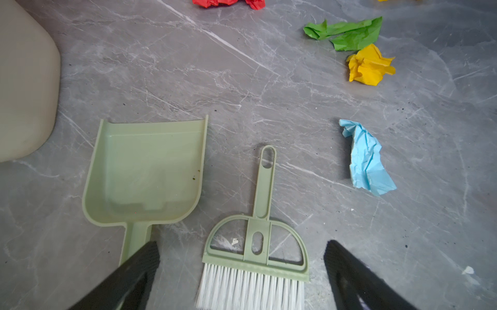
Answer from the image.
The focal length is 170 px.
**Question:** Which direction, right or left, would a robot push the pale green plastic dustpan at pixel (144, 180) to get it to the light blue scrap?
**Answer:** right

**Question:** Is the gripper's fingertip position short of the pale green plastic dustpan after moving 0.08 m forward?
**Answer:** yes

